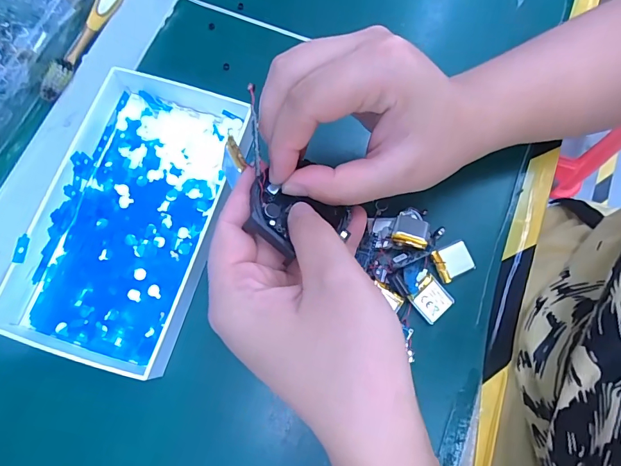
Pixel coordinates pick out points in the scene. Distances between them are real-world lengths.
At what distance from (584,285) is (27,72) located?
1.439 ft

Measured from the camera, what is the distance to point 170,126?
0.274 meters

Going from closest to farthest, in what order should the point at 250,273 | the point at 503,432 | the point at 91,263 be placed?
the point at 250,273
the point at 91,263
the point at 503,432

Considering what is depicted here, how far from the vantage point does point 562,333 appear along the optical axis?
11.49 inches

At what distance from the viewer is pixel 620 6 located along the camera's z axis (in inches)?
9.89

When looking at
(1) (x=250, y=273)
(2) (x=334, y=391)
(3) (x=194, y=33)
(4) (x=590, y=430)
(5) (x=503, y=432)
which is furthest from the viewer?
(5) (x=503, y=432)

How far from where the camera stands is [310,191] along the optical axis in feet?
0.633

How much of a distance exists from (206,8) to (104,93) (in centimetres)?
10.8

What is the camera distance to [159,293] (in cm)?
24.9

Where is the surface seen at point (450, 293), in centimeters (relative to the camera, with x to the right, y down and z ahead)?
(8.7, 3.7, 25.1)

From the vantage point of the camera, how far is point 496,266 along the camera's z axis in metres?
0.259

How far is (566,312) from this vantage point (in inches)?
11.78

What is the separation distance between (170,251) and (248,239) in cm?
9.3

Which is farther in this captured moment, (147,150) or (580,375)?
(147,150)

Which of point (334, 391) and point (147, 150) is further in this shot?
point (147, 150)

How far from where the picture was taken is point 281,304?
160 millimetres

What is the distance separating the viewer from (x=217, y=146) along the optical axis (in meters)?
0.272

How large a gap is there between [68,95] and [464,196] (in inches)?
11.36

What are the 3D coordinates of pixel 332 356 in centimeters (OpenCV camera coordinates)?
(0.8, 4.5, 14.7)

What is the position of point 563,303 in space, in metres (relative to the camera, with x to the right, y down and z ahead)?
(0.191, 0.053, 0.304)

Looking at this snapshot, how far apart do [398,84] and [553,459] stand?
0.227 metres

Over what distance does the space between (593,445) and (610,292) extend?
3.27 inches
